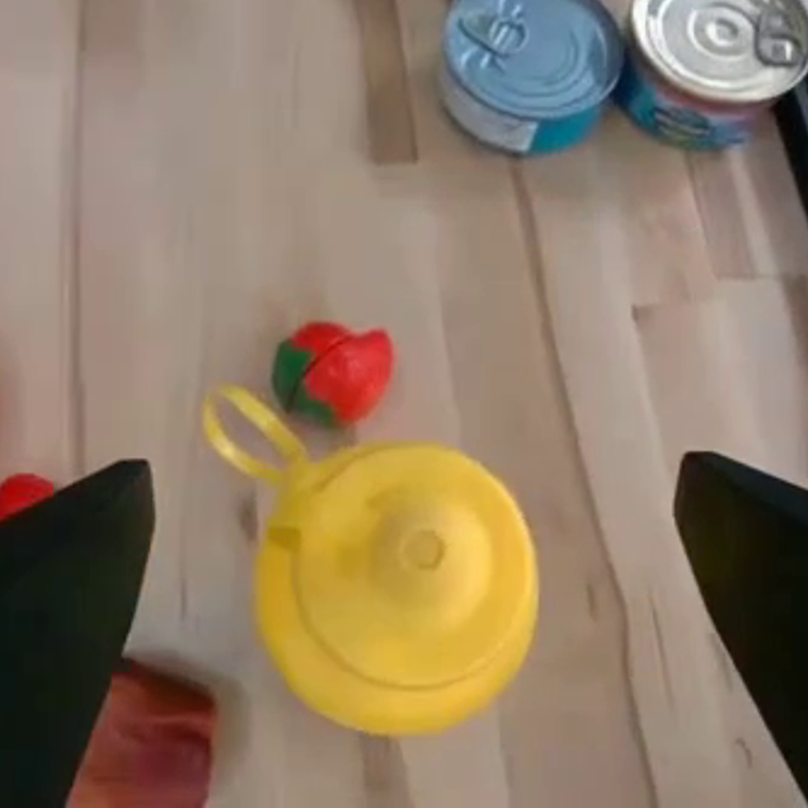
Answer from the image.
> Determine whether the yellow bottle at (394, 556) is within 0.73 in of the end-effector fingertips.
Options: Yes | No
No
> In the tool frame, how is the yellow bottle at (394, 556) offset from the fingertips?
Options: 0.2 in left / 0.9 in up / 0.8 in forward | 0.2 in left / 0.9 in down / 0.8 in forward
0.2 in left / 0.9 in down / 0.8 in forward
